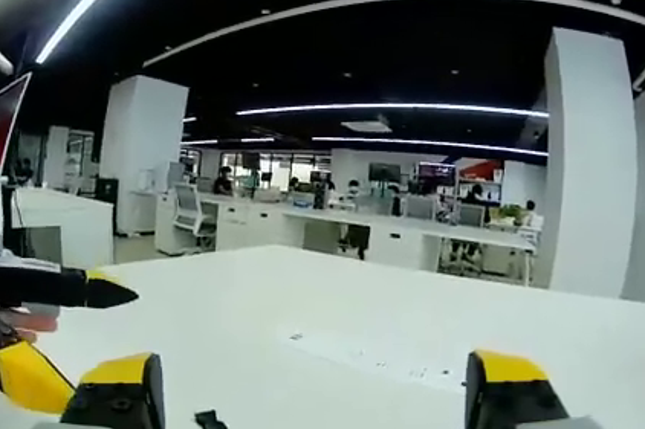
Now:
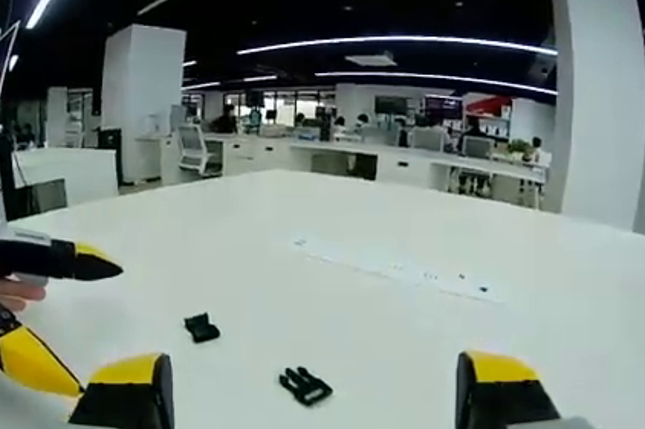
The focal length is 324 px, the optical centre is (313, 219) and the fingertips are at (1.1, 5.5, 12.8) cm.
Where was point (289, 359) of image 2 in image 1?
out of view
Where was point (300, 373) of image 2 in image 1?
out of view
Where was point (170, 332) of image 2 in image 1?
[183, 422]
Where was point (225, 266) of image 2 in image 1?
[226, 358]
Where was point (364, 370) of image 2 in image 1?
out of view
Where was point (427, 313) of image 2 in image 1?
[415, 411]
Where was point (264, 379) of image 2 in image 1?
out of view
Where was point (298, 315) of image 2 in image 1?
[296, 412]
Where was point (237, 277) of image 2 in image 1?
[238, 371]
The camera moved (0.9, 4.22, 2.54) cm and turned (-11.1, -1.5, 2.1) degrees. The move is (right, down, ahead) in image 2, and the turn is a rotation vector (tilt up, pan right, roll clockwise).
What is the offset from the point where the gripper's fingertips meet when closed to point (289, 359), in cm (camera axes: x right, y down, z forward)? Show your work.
Same point in image 1: out of view, so can't triangulate
Estimated depth ≈ 19.8 cm
Right of the camera ≈ -1.6 cm
Down from the camera ≈ 9.2 cm
From the fingertips = (right, down, depth) - fingertips = (-1.6, 9.2, 19.8) - (1.1, 5.5, 12.8) = (-2.7, 3.7, 7.0) cm
Would the fingertips close on that exact spot? no
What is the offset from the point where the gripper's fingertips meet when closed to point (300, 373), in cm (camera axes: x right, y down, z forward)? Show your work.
Same point in image 1: out of view, so can't triangulate
Estimated depth ≈ 18.3 cm
Right of the camera ≈ -0.8 cm
Down from the camera ≈ 9.5 cm
From the fingertips = (right, down, depth) - fingertips = (-0.8, 9.5, 18.3) - (1.1, 5.5, 12.8) = (-1.9, 4.0, 5.5) cm
Would the fingertips close on that exact spot? no
